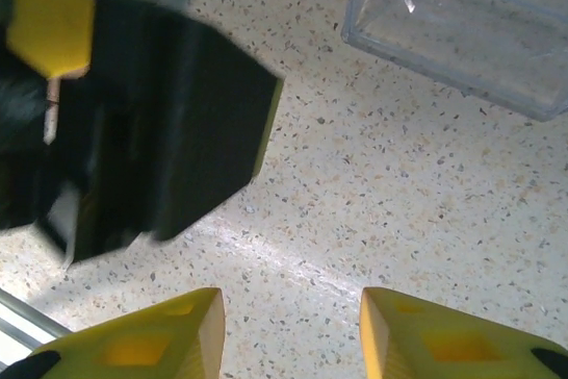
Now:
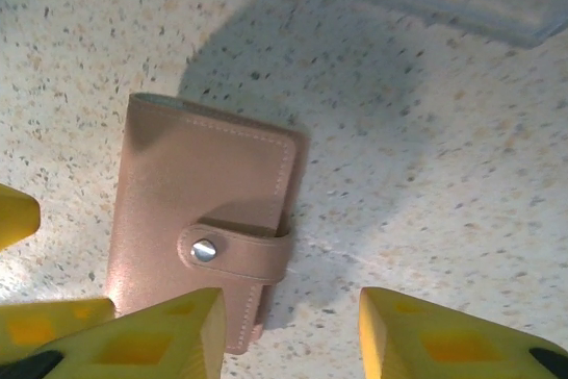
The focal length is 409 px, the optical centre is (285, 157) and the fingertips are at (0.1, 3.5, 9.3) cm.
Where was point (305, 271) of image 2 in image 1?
[344, 287]
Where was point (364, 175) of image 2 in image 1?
[403, 209]
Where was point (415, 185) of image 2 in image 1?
[444, 222]
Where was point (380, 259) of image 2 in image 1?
[410, 282]
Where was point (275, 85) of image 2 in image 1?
[336, 130]
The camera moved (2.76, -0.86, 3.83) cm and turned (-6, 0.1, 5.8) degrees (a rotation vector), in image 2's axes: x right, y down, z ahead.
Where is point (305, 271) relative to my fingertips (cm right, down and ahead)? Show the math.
Match in image 1: (344, 287)
Lens distortion: small
Corrected for the turn = (344, 287) rotated by (6, -0.1, -5.8) degrees = (352, 235)
Parallax in x = 352 - 305 = 47 px
Pixels from centre = 352 - 285 = 67 px
Depth = (focal length · move right - pixels from centre · move ahead) / parallax = (409 · 2.76 - 67 · 3.83) / 47 = (1128.84 - 256.61) / 47 = 872.23 / 47 = 18.6 cm
Right of the camera = (x - centre x) · depth / focal length = (305 - 285) · 18.6 / 409 = 0.9 cm
Down from the camera = (y - centre y) · depth / focal length = (271 - 157) · 18.6 / 409 = 5.2 cm
Offset = (right, down, depth) - fingertips = (0.9, 5.2, 18.6) - (0.1, 3.5, 9.3) = (0.8, 1.7, 9.3) cm
Between the fingers? no
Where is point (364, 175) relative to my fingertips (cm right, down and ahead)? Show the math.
Match in image 1: (403, 209)
Lens distortion: small
Corrected for the turn = (403, 209) rotated by (6, -0.1, -5.8) degrees = (404, 154)
Parallax in x = 404 - 364 = 40 px
Pixels from centre = 404 - 285 = 119 px
Depth = (focal length · move right - pixels from centre · move ahead) / parallax = (409 · 2.76 - 119 · 3.83) / 40 = (1128.84 - 455.77) / 40 = 673.07 / 40 = 16.8 cm
Right of the camera = (x - centre x) · depth / focal length = (364 - 285) · 16.8 / 409 = 3.2 cm
Down from the camera = (y - centre y) · depth / focal length = (175 - 157) · 16.8 / 409 = 0.7 cm
Offset = (right, down, depth) - fingertips = (3.2, 0.7, 16.8) - (0.1, 3.5, 9.3) = (3.1, -2.8, 7.5) cm
Between the fingers? no
